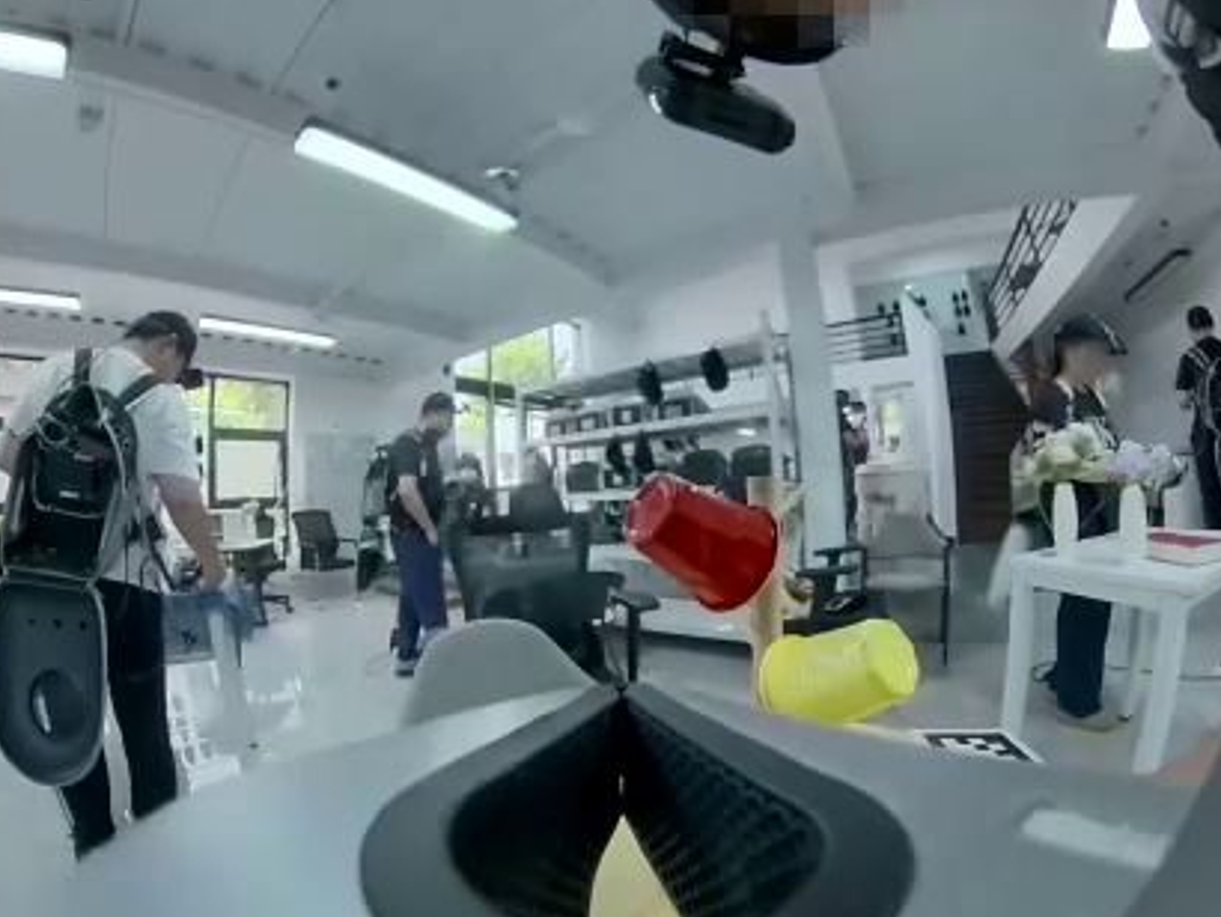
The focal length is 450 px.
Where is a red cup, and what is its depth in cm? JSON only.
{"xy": [719, 546], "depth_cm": 26.3}
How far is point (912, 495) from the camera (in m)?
4.957
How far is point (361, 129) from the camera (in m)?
1.869
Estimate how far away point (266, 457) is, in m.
4.725
